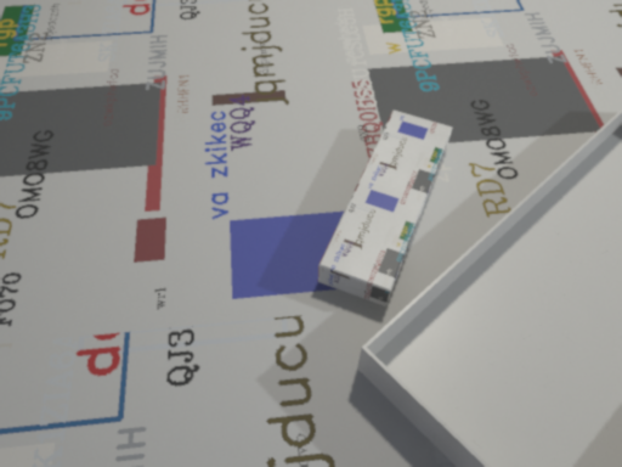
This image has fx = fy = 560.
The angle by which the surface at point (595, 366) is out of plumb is 90 deg.
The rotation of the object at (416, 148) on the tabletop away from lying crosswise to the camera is 67 deg.
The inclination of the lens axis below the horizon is 56 deg.
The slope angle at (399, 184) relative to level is 0 deg.
